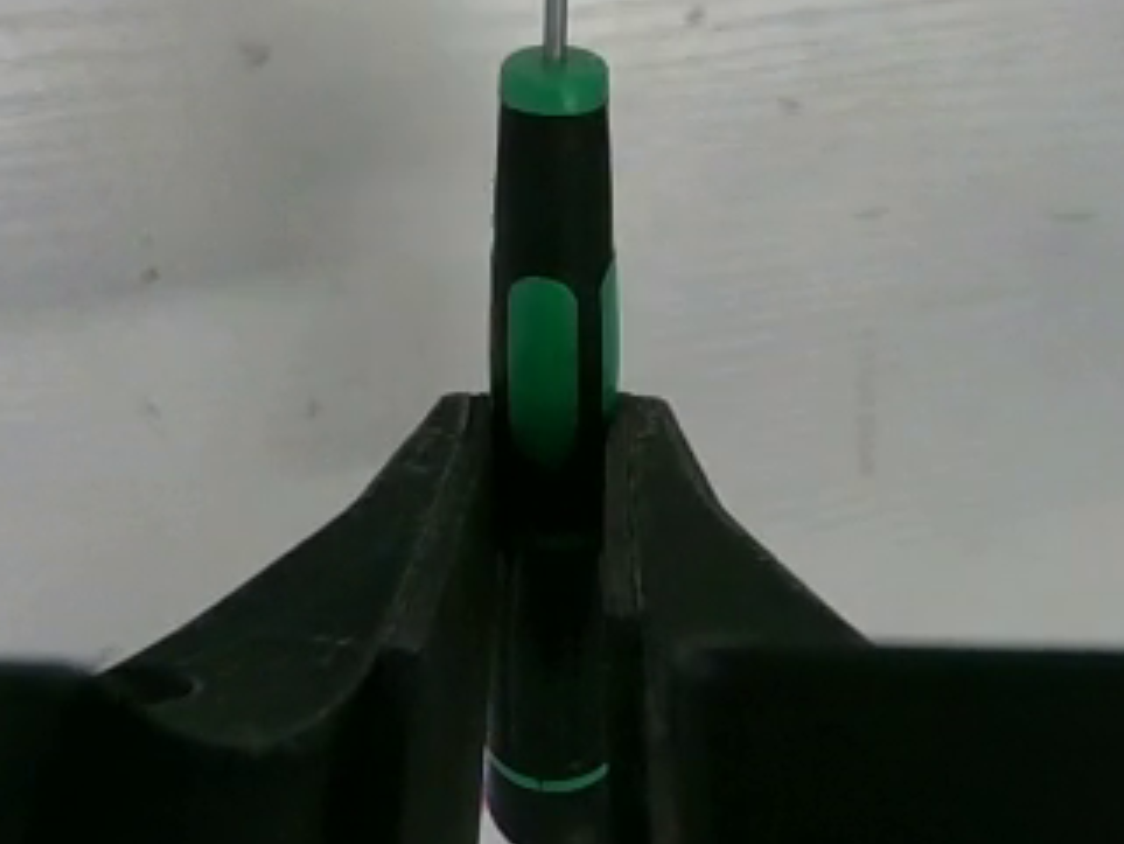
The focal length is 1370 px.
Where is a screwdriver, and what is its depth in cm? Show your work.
Position in the image: (551, 334)
Opposite edges: (500, 144), (608, 145)
Size in the image = √((608 - 500)² + (145 - 144)²) = 108 px
Actual size ≈ 1.0 cm
Distance = focal length · actual size / size in the image = 1370 · 1.0 / 108 = 12.7 cm
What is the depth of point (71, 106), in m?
0.19
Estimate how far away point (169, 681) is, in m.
0.07
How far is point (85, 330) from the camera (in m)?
0.20
